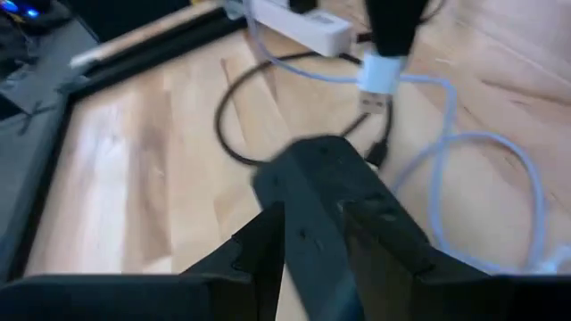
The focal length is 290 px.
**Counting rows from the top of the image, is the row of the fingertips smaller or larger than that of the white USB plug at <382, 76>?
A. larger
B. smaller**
A

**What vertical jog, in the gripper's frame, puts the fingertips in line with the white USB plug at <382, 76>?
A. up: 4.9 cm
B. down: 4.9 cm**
A

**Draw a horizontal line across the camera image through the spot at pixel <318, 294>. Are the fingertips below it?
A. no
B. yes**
A

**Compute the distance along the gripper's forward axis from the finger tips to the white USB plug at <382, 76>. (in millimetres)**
19 mm.

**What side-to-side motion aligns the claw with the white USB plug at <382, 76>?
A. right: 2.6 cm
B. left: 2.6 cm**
A

